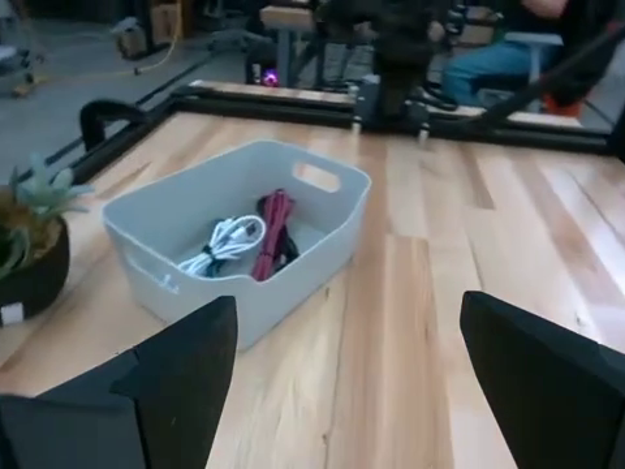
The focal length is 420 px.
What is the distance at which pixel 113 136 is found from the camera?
1.917ft

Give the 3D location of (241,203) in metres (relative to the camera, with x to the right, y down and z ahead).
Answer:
(-0.074, -0.031, 0.436)

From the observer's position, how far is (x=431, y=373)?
11.92 inches

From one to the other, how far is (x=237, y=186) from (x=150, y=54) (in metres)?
4.394

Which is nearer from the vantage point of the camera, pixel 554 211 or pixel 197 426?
pixel 197 426

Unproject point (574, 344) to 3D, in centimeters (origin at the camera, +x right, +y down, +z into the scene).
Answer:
(4.6, 1.9, 7.3)

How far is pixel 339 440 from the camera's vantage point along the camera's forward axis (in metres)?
0.257

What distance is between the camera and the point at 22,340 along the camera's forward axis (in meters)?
0.303

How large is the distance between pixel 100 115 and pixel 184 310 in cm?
44.6

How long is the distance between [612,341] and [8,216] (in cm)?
45.9

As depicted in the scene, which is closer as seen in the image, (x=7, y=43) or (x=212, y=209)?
(x=212, y=209)

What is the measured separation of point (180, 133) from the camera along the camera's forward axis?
2.091 feet

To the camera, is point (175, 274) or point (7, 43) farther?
point (7, 43)

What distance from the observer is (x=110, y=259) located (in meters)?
0.383

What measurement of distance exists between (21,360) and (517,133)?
70.5 centimetres

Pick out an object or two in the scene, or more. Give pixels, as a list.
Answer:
- maroon-red cable (275, 232)
- white cable (225, 244)

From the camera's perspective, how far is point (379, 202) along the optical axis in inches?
19.77

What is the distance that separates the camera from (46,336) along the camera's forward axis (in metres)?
0.307
